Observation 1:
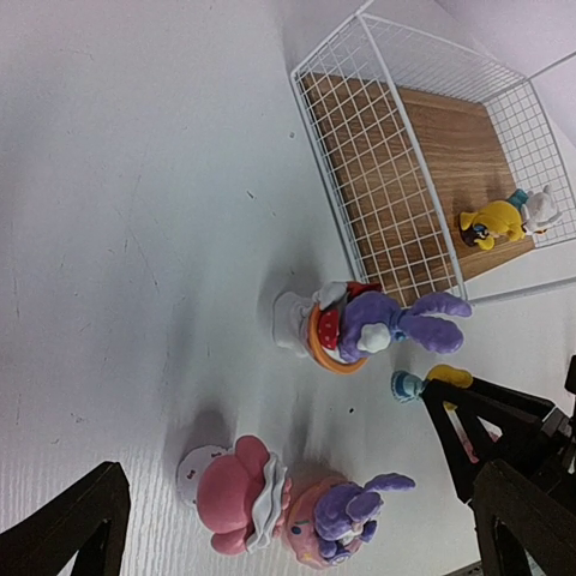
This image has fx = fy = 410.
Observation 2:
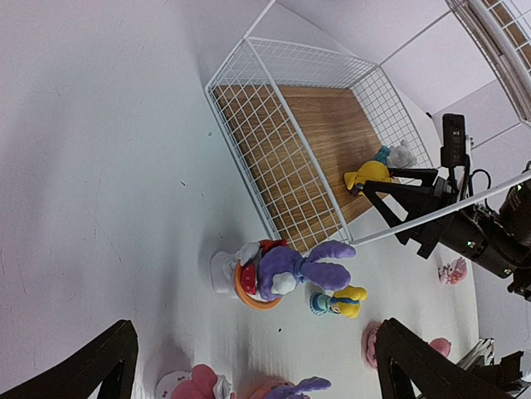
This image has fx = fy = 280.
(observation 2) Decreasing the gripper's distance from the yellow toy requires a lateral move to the right.
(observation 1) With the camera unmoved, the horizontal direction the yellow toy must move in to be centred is left.
